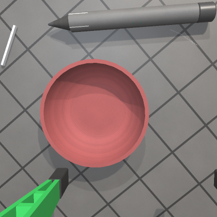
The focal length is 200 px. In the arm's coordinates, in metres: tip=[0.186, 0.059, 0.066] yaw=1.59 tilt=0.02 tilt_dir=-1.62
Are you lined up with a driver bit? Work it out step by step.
Driver bit: pixel (9, 45)
Going straight down, the gripper lands at: (136, 143)
Offset right in the picture ≈ -0.112 m
Offset up in the picture ≈ 0.087 m
Picture right, in the arm's axes = (cos(yaw), sin(yaw)) = (cos(1.59), sin(1.59)) = (-0.019, 1.000)
Picture up, in the arm's axes = (-sin(yaw), cos(yaw)) = (-1.000, -0.019)
Move = offset right * picture right + offset up * picture up = -0.112 * (-0.019, 1.000) + 0.087 * (-1.000, -0.019) = (-0.085, -0.114) m
New position = tip + move = (0.186, 0.059) + (-0.085, -0.114) = (0.101, -0.055) m
Distance to move = sqrt((-0.085)^2 + (-0.114)^2) = 0.142 m
Lined up (within 0.02 m)? 0.142 >= 0.02, so no
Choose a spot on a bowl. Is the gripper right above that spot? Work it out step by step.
Bowl: pixel (94, 112)
Going straight down, the gripper lands at: (136, 143)
Offset right in the picture ≈ -0.037 m
Offset up in the picture ≈ 0.029 m
Picture right, in the arm's axes = (cos(yaw), sin(yaw)) = (cos(1.59), sin(1.59)) = (-0.019, 1.000)
Picture up, in the arm's axes = (-sin(yaw), cos(yaw)) = (-1.000, -0.019)
Move = offset right * picture right + offset up * picture up = -0.037 * (-0.019, 1.000) + 0.029 * (-1.000, -0.019) = (-0.028, -0.038) m
New position = tip + move = (0.186, 0.059) + (-0.028, -0.038) = (0.158, 0.021) m
Distance to move = sqrt((-0.028)^2 + (-0.038)^2) = 0.047 m
Lined up (within 0.02 m)? 0.047 >= 0.02, so no
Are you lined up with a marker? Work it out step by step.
Marker: pixel (137, 17)
Going straight down, the gripper lands at: (136, 143)
Offset right in the picture ≈ -0.001 m
Offset up in the picture ≈ 0.107 m
Picture right, in the arm's axes = (cos(yaw), sin(yaw)) = (cos(1.59), sin(1.59)) = (-0.019, 1.000)
Picture up, in the arm's axes = (-sin(yaw), cos(yaw)) = (-1.000, -0.019)
Move = offset right * picture right + offset up * picture up = -0.001 * (-0.019, 1.000) + 0.107 * (-1.000, -0.019) = (-0.107, -0.003) m
New position = tip + move = (0.186, 0.059) + (-0.107, -0.003) = (0.079, 0.056) m
Distance to move = sqrt((-0.107)^2 + (-0.003)^2) = 0.107 m
Lined up (within 0.02 m)? 0.107 >= 0.02, so no
